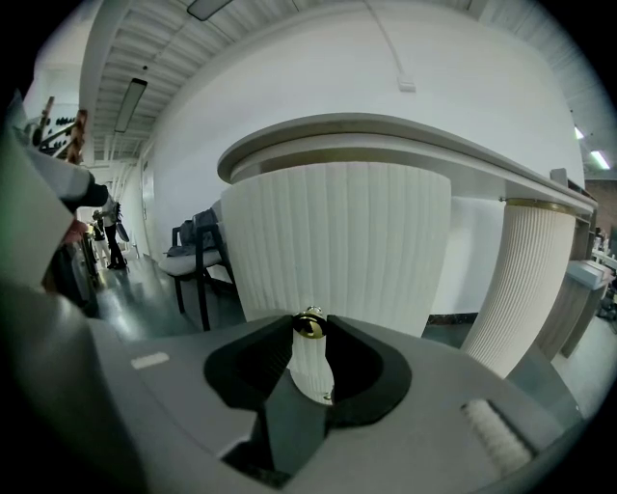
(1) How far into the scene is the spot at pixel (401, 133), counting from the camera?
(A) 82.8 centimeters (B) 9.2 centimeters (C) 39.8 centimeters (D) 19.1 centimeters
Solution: B
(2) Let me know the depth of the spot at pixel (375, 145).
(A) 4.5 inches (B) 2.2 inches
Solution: A
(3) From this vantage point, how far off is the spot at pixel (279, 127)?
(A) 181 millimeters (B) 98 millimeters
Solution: B
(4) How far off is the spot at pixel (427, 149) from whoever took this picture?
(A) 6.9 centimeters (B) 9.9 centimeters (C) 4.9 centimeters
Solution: B
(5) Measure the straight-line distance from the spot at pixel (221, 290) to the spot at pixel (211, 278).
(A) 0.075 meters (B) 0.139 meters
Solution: B
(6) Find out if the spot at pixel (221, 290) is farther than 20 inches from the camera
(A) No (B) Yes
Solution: B
